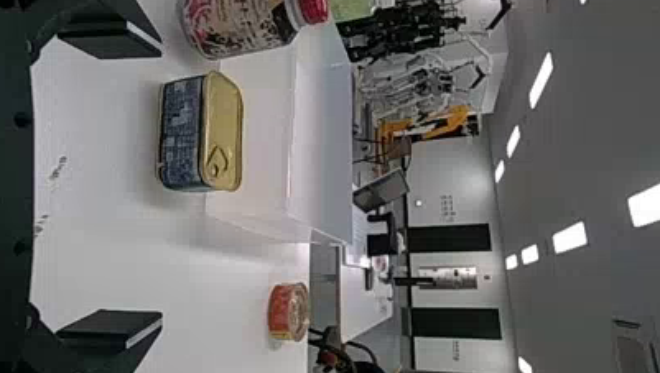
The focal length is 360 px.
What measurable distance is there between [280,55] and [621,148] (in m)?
4.23

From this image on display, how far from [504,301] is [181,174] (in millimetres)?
10426

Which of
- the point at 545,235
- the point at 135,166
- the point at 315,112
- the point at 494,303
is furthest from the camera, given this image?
the point at 494,303

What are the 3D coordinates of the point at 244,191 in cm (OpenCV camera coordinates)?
(-7.9, 0.4, 32.9)

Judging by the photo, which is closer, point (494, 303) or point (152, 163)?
point (152, 163)

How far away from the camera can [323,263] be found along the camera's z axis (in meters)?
3.68

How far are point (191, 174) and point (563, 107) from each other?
5.69 meters

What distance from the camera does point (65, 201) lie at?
0.21 m

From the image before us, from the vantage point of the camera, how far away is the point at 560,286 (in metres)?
5.34

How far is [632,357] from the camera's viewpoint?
11.092ft

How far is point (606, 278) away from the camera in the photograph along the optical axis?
3.87m

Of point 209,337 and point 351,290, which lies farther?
point 351,290

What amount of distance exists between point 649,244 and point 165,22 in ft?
13.32

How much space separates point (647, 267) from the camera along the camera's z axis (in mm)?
3115

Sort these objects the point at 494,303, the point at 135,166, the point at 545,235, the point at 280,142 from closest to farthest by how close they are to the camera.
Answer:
the point at 135,166 → the point at 280,142 → the point at 545,235 → the point at 494,303

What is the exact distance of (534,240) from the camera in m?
6.50

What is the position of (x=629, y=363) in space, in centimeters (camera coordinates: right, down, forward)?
(291.1, 172.9, 344.9)

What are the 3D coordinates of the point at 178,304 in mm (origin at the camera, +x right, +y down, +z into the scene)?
(-129, 101, 305)

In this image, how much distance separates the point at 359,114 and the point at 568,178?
2.98 metres

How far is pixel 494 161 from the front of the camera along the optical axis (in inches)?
358.25

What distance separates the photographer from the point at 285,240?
1.715ft

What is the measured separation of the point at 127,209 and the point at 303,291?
29.8 cm

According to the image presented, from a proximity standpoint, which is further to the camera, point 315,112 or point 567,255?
point 567,255
